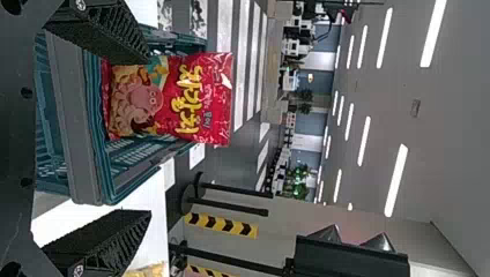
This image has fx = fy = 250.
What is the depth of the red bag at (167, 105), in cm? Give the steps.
Physical size ≈ 13.9 cm
Edge pixels: (167, 57), (167, 133)
Size in the image = 133 - 57 = 76 px
Depth = focal length * physical size / size in the image = 250 * 13.9 / 76 = 45.7 cm
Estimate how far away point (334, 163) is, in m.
9.992
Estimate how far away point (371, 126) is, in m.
5.683
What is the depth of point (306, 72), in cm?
1234.3
